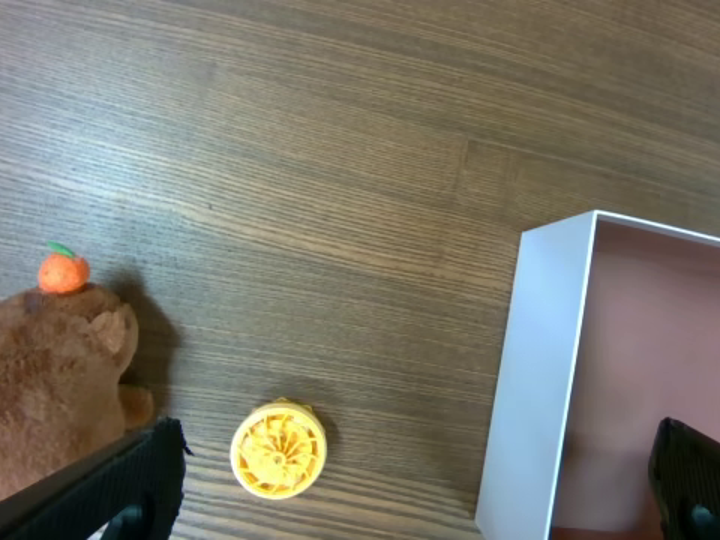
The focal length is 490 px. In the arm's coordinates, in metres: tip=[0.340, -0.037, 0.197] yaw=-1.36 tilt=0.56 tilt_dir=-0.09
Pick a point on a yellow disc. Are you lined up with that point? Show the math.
Yellow disc: pixel (278, 447)
Going straight down, the gripper lands at: (358, 349)
Offset right in the picture ≈ -0.045 m
Offset up in the picture ≈ -0.051 m
Picture right, in the arm's axes = (cos(yaw), sin(yaw)) = (cos(-1.36), sin(-1.36)) = (0.209, -0.978)
Picture up, in the arm's axes = (-sin(yaw), cos(yaw)) = (0.978, 0.209)
Move = offset right · picture right + offset up · picture up = -0.045 · (0.209, -0.978) + (-0.051) · (0.978, 0.209) = (-0.059, 0.033) m
New position = tip + move = (0.340, -0.037) + (-0.059, 0.033) = (0.281, -0.004) m
Distance to move = √((-0.059)² + 0.033²) = 0.068 m
Lined up (within 0.02 m)? 0.068 ≥ 0.02, so no
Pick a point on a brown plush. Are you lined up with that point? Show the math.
Brown plush: pixel (38, 405)
Going straight down, the gripper lands at: (358, 349)
Offset right in the picture ≈ -0.137 m
Offset up in the picture ≈ -0.016 m
Picture right, in the arm's axes = (cos(yaw), sin(yaw)) = (cos(-1.36), sin(-1.36)) = (0.209, -0.978)
Picture up, in the arm's axes = (-sin(yaw), cos(yaw)) = (0.978, 0.209)
Move = offset right · picture right + offset up · picture up = -0.137 · (0.209, -0.978) + (-0.016) · (0.978, 0.209) = (-0.044, 0.131) m
New position = tip + move = (0.340, -0.037) + (-0.044, 0.131) = (0.296, 0.094) m
Distance to move = √((-0.044)² + 0.131²) = 0.138 m
Lined up (within 0.02 m)? 0.138 ≥ 0.02, so no
